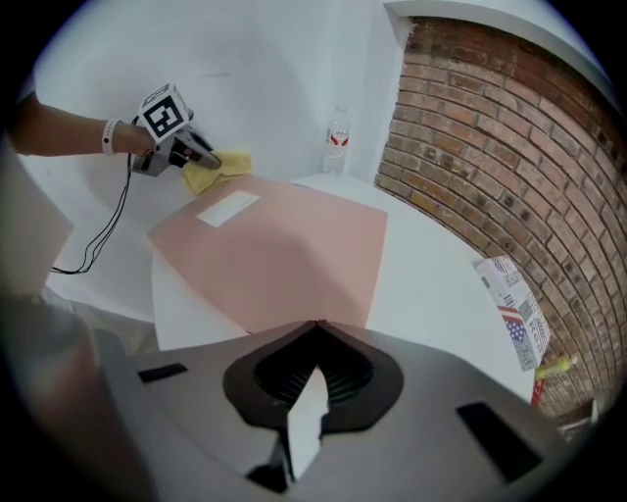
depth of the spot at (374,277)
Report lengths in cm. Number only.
14.7
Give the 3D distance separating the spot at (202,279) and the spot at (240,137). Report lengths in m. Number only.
0.421
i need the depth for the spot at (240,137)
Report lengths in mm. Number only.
336
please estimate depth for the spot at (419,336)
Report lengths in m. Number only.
0.154
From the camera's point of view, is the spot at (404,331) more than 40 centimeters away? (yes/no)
No
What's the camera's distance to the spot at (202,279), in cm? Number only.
12.5
